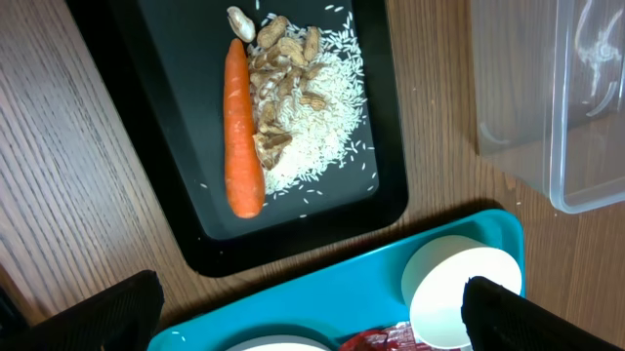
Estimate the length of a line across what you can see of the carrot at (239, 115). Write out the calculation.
Actual span: about 13.4 cm
Endpoints: (234, 39), (247, 217)
Span in the image = sqrt((247 - 234)^2 + (217 - 39)^2) = 178 px
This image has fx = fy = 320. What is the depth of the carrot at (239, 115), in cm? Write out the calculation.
Depth = focal length * actual span / span in the image = 320 * 13.4 / 178 = 24.1 cm
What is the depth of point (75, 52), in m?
0.220
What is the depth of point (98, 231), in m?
0.266
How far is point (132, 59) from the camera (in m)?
0.226
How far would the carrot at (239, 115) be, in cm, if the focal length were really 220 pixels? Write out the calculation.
Depth = focal length * actual span / span in the image = 220 * 13.4 / 178 = 16.6 cm
